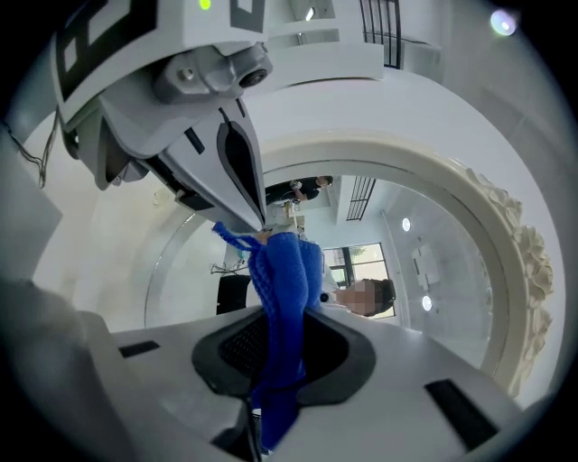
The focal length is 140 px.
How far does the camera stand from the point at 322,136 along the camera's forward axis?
171mm

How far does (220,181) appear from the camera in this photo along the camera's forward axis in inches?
2.71

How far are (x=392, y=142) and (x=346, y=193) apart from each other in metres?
4.974

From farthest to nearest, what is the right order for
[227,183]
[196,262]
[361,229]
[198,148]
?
[361,229]
[196,262]
[227,183]
[198,148]

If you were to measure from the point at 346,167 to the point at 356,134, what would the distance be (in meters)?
0.051

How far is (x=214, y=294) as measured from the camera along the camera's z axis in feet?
1.861

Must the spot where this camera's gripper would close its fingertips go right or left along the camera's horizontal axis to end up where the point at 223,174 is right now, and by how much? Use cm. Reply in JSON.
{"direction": "left", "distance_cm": 3.1}

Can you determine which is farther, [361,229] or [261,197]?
[361,229]

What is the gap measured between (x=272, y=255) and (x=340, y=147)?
0.579 feet

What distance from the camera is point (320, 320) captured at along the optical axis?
71 millimetres

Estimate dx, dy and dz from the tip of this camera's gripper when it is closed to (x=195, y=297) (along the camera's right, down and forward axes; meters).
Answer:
(-0.351, 0.190, 0.323)

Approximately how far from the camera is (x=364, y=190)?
4419 mm

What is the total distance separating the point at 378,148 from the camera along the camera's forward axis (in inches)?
5.87

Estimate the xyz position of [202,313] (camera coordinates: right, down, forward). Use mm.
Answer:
(-356, 329, 456)

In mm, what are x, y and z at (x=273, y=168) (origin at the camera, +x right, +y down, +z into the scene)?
(-27, -108, 211)

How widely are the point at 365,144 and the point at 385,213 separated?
695.6cm

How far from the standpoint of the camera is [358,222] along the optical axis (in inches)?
235.74

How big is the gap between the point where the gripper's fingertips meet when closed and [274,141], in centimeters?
22.3

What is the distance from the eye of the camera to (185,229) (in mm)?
229

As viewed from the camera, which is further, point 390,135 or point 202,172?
point 390,135

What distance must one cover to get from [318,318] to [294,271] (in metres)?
0.034

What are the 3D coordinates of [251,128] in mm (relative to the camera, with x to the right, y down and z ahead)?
(-32, -88, 96)

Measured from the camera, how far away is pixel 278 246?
97 millimetres

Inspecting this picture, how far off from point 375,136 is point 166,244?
15.53 inches

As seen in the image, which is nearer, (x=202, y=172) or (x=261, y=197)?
(x=202, y=172)

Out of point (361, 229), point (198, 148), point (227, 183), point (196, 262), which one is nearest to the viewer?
point (198, 148)

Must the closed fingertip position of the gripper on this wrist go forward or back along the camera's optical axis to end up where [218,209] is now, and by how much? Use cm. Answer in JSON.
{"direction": "back", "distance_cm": 3.0}
